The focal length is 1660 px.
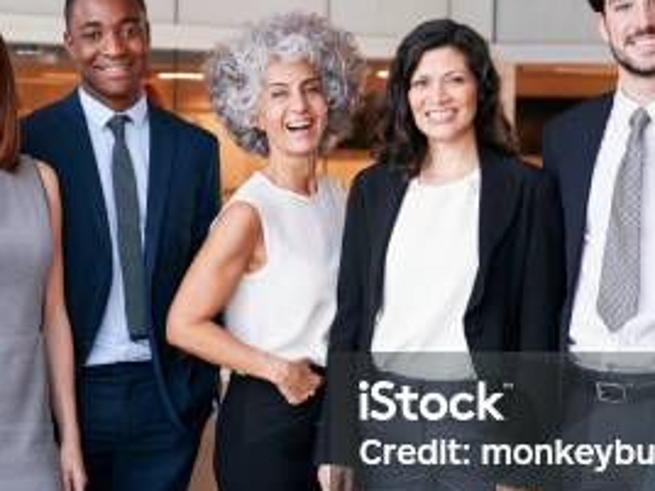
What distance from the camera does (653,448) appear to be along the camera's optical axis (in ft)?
11.8

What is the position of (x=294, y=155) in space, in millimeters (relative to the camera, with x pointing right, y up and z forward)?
(-78, 213, 3902)

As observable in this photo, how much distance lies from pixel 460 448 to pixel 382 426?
0.18 metres

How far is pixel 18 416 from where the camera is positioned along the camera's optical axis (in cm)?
364

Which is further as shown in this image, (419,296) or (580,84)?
(580,84)

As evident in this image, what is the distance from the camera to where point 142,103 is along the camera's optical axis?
4224 millimetres

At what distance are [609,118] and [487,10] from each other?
11326 millimetres

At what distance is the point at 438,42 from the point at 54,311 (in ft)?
3.48

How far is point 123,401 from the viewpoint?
13.2 ft

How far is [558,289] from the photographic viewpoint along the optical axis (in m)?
3.69

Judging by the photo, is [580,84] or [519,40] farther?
[580,84]

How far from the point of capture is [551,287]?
3.67 meters

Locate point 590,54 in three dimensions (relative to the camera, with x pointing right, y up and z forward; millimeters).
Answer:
(2277, 1659, 14661)

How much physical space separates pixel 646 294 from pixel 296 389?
810mm

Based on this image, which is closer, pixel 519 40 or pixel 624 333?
pixel 624 333

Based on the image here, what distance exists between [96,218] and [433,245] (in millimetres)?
887

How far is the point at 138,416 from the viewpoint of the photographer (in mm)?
4043

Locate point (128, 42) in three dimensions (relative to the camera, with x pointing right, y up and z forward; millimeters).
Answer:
(-504, 514, 4176)

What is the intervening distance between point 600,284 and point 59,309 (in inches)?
48.3

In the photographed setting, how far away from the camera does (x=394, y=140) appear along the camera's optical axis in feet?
12.3

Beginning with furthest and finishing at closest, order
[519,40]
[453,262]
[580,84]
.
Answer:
[580,84] → [519,40] → [453,262]

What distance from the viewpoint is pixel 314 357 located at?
3875 mm

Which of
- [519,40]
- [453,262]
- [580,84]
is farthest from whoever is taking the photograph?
[580,84]
